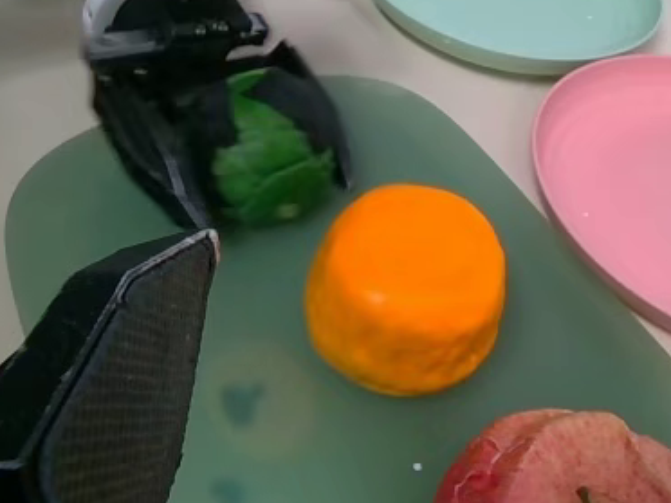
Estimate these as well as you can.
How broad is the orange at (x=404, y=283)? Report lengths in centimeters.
6.6 centimeters
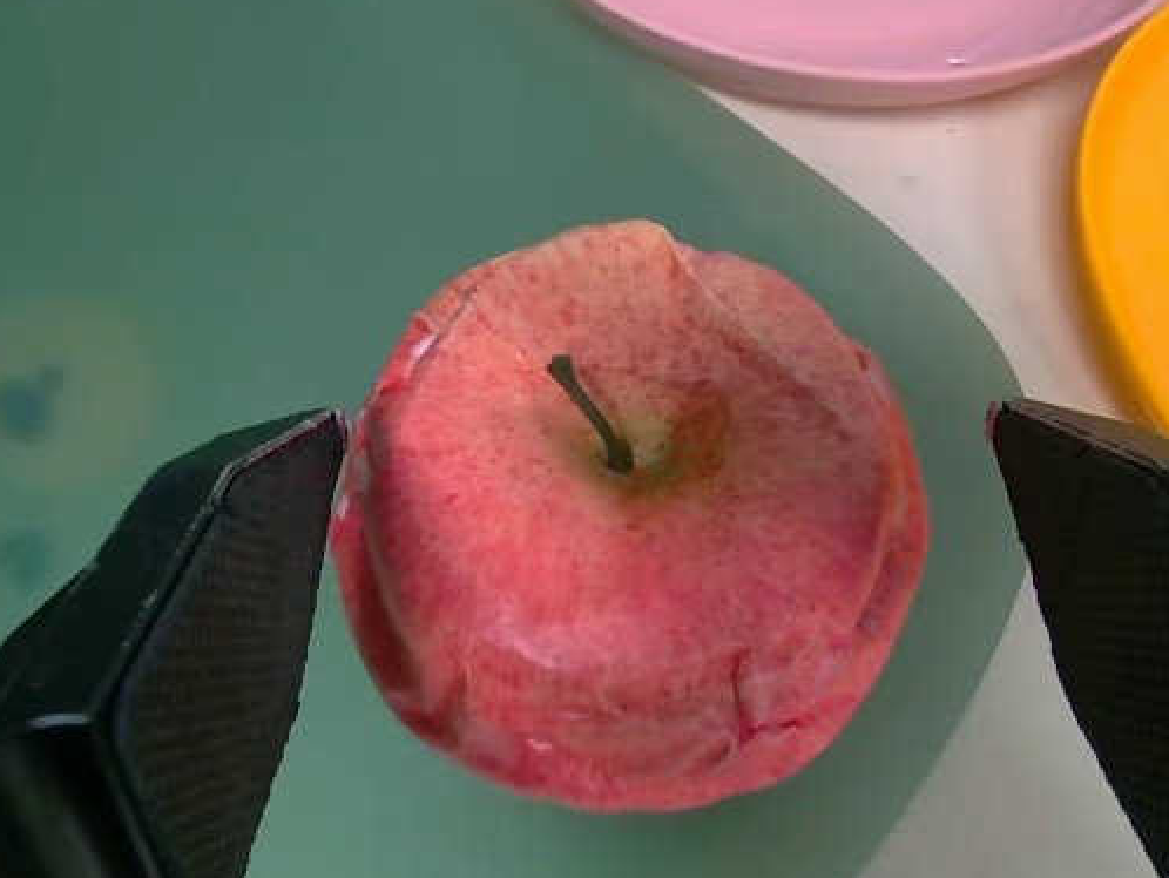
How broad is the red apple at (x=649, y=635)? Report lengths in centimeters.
6.1 centimeters
